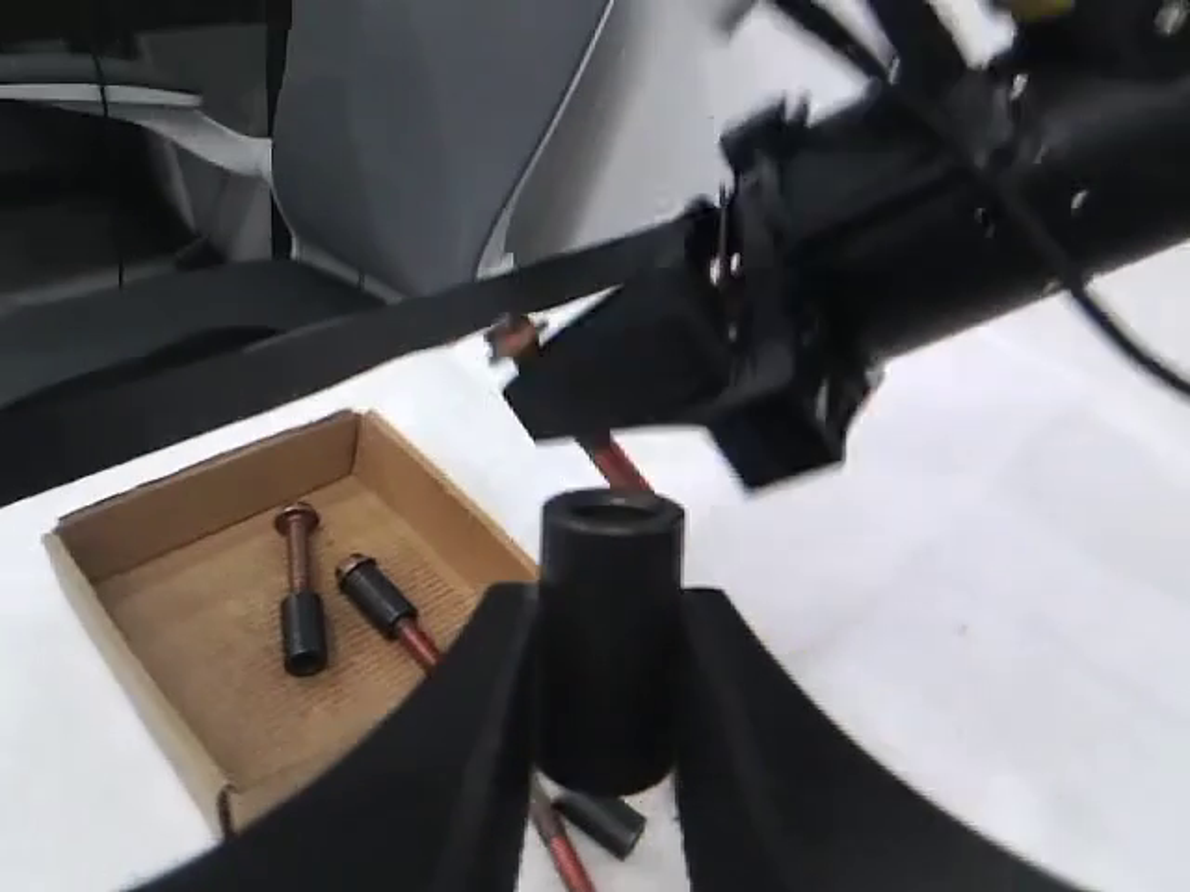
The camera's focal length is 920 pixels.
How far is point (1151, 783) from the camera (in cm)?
41.6
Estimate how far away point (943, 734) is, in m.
0.42
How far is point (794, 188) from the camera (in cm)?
18.8
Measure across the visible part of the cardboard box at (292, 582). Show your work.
Actual size ≈ 15.7 cm
Edges: (126, 690), (448, 482)
Size in the image = sqrt((448 - 126)^2 + (690 - 482)^2) = 383 px
